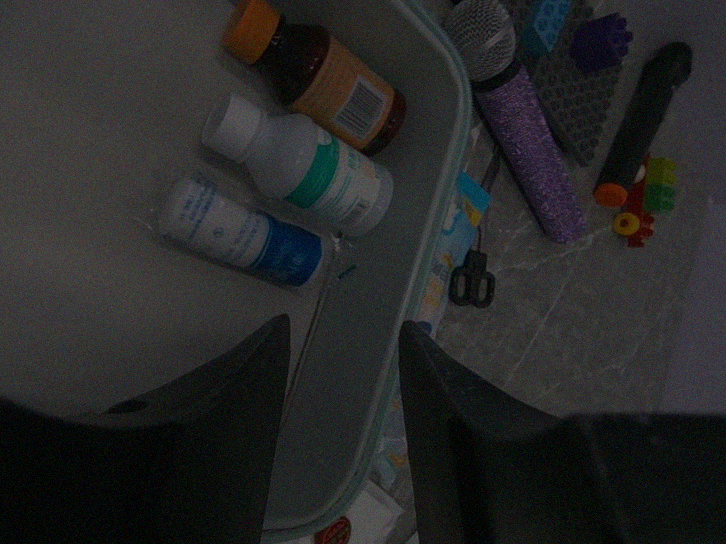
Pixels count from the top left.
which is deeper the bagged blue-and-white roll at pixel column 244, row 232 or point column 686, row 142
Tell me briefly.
Point column 686, row 142 sits farther back.

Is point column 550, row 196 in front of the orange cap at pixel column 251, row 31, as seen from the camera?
no

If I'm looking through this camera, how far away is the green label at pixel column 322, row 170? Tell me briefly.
Roughly 22.3 cm from the viewpoint.

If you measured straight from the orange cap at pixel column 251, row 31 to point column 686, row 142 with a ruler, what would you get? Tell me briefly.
Estimated: 74.1 cm.

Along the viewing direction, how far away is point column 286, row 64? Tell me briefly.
Point column 286, row 64 sits about 21.8 cm away.

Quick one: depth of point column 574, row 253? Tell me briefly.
It's about 49.2 cm away.

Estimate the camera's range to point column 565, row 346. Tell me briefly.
Close to 49.6 cm.

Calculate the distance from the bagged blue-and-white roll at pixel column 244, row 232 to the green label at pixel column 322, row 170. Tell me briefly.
Looks like 5.0 cm.

